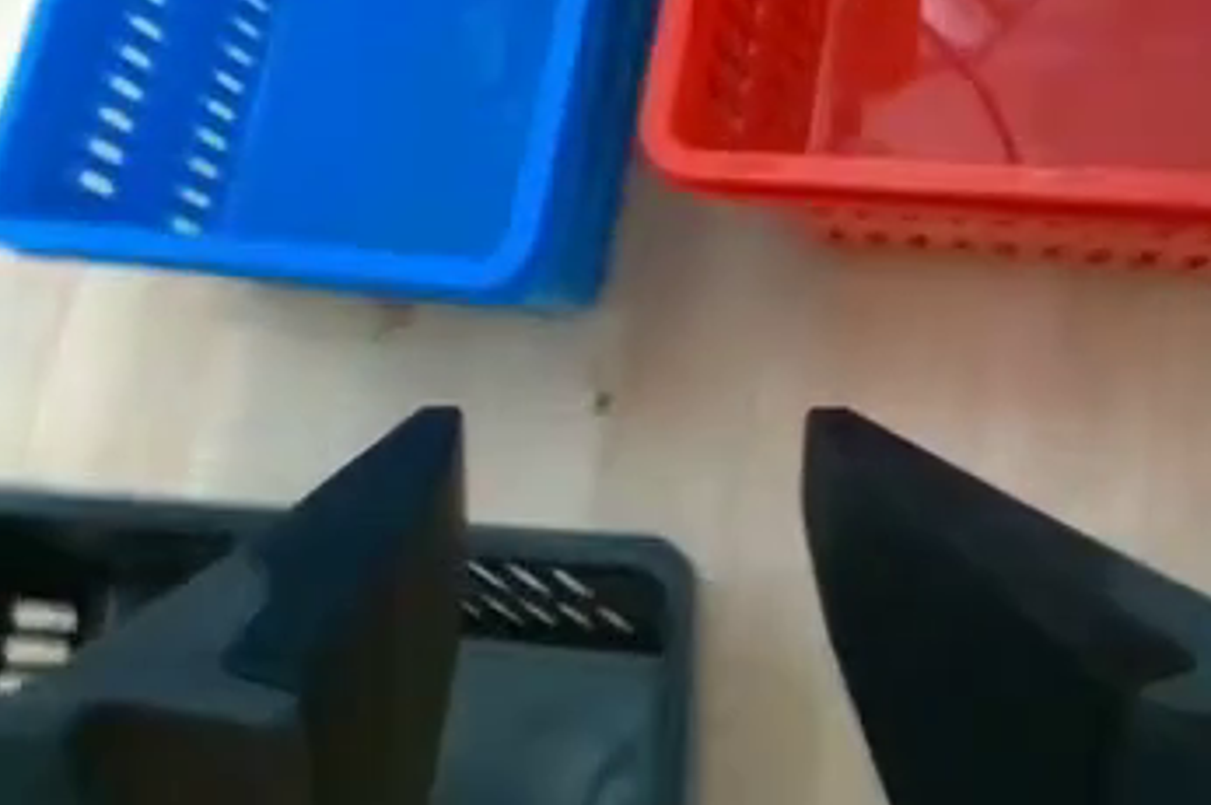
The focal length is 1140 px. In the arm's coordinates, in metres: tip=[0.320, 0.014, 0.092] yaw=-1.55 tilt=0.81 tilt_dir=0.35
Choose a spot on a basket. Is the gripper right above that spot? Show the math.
Basket: pixel (561, 586)
Where the gripper would land: (781, 598)
Gap right in the picture: about -0.028 m
Gap up in the picture: about -0.001 m
Picture right, in the arm's axes = (cos(yaw), sin(yaw)) = (cos(-1.55), sin(-1.55)) = (0.021, -1.000)
Picture up, in the arm's axes = (-sin(yaw), cos(yaw)) = (1.000, 0.021)
Move = gap right * picture right + gap up * picture up = -0.028 * (0.021, -1.000) + (-0.001) * (1.000, 0.021) = (-0.002, 0.028) m
New position = tip + move = (0.320, 0.014) + (-0.002, 0.028) = (0.318, 0.042) m
Distance to move = sqrt((-0.002)^2 + 0.028^2) = 0.028 m
Lined up (within 0.02 m)? 0.028 >= 0.02, so no
